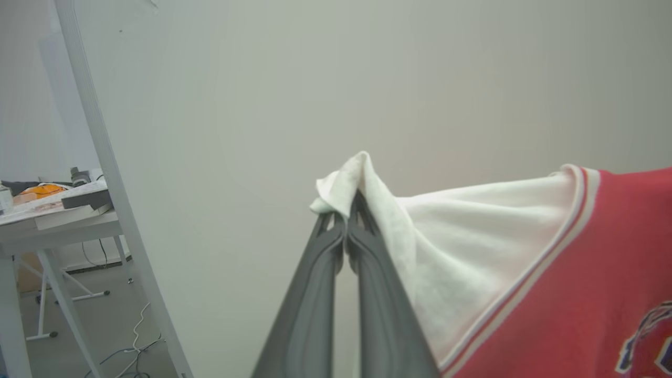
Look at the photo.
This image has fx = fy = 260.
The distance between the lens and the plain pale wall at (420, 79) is 15.3 in.
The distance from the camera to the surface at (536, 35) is 15.0 in.
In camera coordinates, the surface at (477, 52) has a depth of 15.1 in.
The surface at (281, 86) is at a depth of 15.2 in.
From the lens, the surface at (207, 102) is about 15.4 in away.
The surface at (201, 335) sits 19.6 in from the camera.
